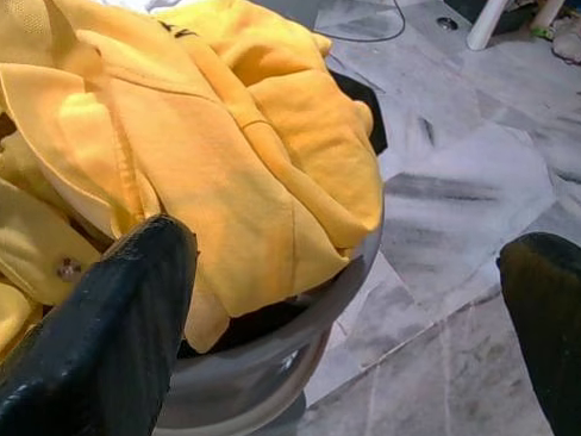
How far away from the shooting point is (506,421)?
872 millimetres

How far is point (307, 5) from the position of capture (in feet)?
1.63

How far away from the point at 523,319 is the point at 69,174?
0.21 meters

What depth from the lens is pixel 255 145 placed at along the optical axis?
0.822 ft

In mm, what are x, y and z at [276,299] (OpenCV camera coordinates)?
(-7, 42, 246)

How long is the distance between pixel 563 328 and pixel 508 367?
0.99 m

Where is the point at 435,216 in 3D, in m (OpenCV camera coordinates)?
(0.350, -0.002, 1.154)

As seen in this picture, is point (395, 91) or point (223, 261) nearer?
point (223, 261)

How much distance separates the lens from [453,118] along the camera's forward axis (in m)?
1.39

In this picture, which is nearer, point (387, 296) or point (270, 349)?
point (270, 349)

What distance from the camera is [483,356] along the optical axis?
3.106ft

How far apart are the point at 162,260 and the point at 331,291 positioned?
0.21 meters

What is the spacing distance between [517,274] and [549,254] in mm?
11

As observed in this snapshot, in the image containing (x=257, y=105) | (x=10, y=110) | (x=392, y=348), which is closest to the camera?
(x=10, y=110)

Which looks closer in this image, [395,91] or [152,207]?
[152,207]

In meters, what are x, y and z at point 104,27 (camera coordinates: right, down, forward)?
(-0.106, -0.107, 0.282)

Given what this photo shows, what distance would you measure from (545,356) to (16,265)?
0.23 m

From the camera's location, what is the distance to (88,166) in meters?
0.23

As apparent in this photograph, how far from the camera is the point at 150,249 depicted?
81 mm

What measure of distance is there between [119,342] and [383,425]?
0.88m

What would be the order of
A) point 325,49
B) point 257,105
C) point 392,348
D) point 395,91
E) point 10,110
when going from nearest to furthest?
point 10,110 → point 257,105 → point 325,49 → point 392,348 → point 395,91

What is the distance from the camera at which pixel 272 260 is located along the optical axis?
0.24m

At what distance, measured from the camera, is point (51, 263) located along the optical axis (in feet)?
0.79
